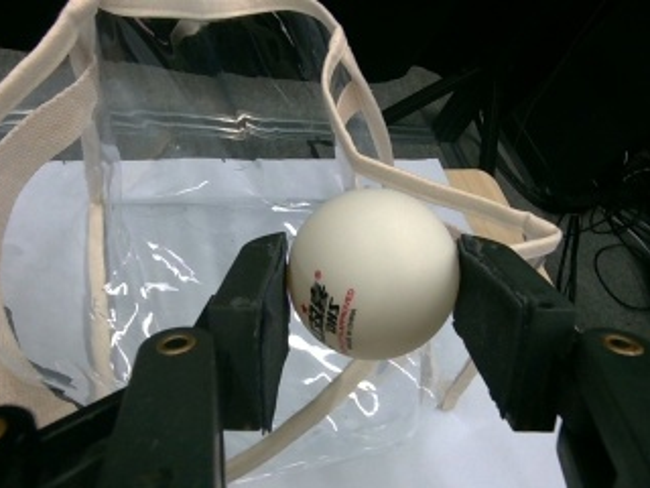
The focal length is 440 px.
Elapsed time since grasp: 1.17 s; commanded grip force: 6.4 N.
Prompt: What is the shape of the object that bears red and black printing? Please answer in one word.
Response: Spherical

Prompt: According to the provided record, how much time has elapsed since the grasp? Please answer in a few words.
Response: 1.17 s

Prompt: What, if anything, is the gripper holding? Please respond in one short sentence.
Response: The gripper is holding a white ball with printed markings.

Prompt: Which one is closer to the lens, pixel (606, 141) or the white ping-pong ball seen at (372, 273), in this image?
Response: white ping-pong ball seen at (372, 273)

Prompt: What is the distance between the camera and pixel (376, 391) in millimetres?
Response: 339

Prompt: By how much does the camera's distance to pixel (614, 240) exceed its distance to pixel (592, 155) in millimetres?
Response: 214

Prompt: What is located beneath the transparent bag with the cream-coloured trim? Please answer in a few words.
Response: A white, paper-like surface

